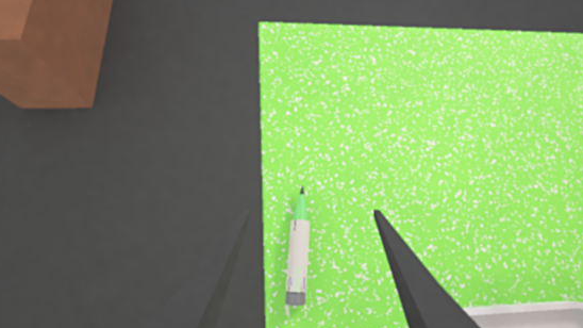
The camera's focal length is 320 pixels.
The planar move that aligns the end effector with the marker is 1 centimeter to the left and 8 centimeters down.
Distance from the claw tips to point [538, 208] is estimated at 29 centimeters.
Along where the gripper points, the separation between its tips and the marker is 7 centimeters.
Relative to the gripper, point [492, 261] is on the right.
